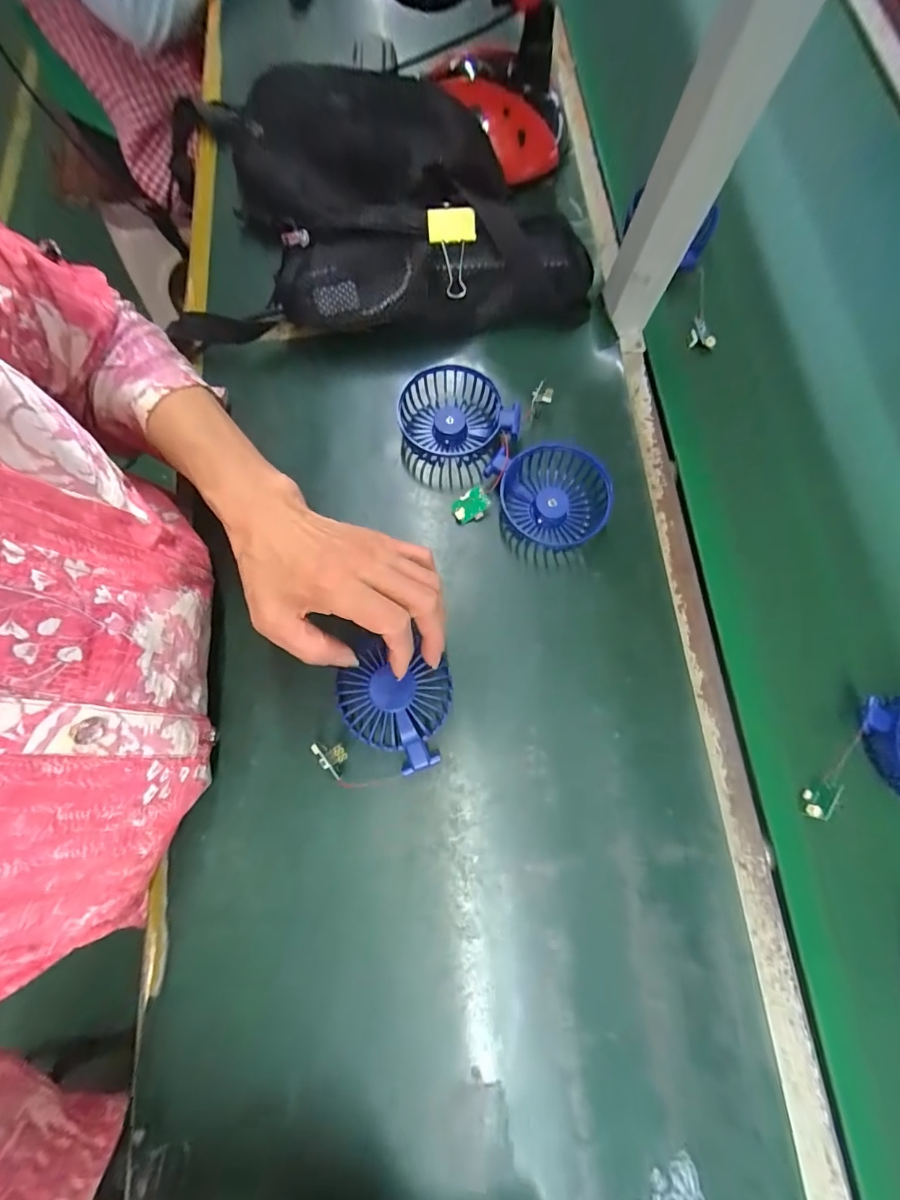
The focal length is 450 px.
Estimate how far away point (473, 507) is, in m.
0.38
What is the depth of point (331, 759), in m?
0.32
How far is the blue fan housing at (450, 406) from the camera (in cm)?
40.1
